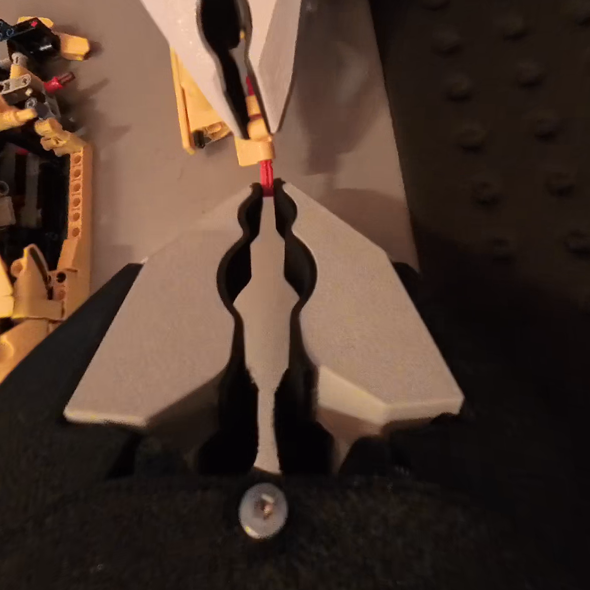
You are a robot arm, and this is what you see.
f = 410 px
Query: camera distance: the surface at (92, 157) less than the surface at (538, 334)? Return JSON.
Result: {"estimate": false}
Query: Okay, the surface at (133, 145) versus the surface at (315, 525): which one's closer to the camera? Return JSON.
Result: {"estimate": "surface at (315, 525)"}
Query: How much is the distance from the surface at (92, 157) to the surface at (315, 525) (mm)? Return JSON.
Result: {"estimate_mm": 214}
